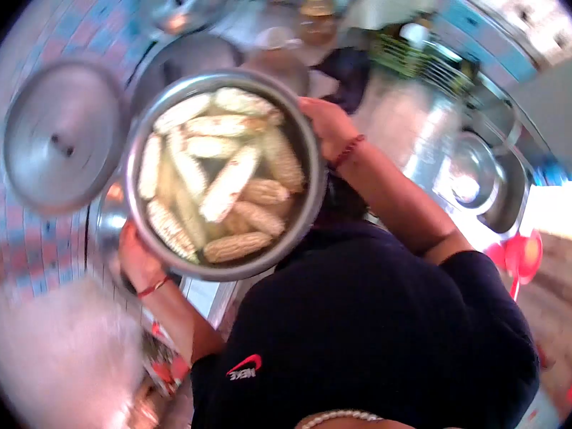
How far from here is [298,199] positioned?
1.280ft

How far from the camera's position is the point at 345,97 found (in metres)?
0.54

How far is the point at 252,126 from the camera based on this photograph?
1.187 feet

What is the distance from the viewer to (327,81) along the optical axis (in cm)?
53.8

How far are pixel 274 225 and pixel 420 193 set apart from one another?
24.3 cm

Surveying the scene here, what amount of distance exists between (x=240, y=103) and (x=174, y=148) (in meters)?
0.15

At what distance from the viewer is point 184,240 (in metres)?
0.37

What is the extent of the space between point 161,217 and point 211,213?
0.11 m

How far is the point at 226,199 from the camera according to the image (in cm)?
35.4

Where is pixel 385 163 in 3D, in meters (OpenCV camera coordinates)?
(0.135, -0.070, 0.273)

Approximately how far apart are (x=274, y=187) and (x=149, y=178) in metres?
0.24

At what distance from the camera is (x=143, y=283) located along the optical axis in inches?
11.91

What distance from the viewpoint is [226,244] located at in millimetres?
371

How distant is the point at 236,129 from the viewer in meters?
0.36

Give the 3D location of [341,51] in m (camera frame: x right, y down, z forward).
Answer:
(0.167, -0.512, 0.535)

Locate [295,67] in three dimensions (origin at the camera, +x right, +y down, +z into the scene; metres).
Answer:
(0.023, -0.411, 0.517)
